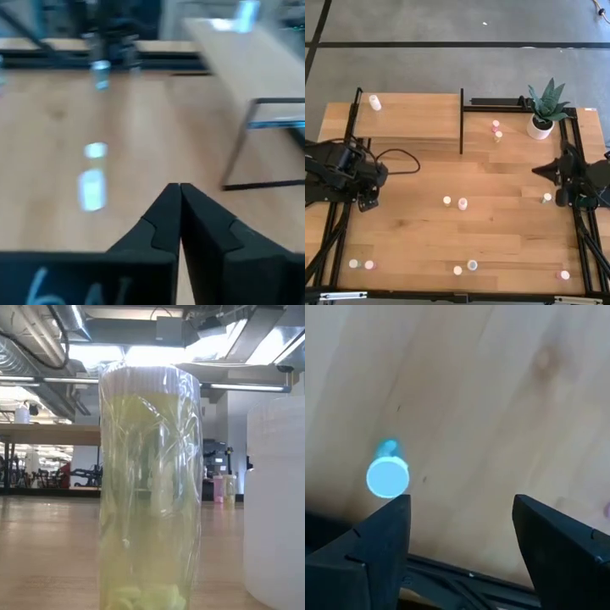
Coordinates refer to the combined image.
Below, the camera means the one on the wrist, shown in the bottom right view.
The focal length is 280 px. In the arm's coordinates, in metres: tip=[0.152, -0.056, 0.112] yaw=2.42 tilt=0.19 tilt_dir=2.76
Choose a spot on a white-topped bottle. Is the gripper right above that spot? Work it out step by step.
White-topped bottle: pixel (389, 477)
Spot straight below the gripper: (421, 439)
Offset right in the image ≈ -0.028 m
Offset up in the image ≈ -0.010 m
Image right, in the arm's axes = (cos(yaw), sin(yaw)) = (cos(2.42), sin(2.42)) = (-0.751, 0.661)
Image up, in the arm's axes = (-sin(yaw), cos(yaw)) = (-0.661, -0.751)
Move = offset right × image right + offset up × image up = -0.028 × (-0.751, 0.661) + (-0.010) × (-0.661, -0.751) = (0.028, -0.011) m
Goal = tip + move = (0.152, -0.056) + (0.028, -0.011) = (0.180, -0.067) m
Distance to move = √(0.028² + (-0.011)²) = 0.030 m
Lined up (within 0.02 m)? 0.030 ≥ 0.02, so no
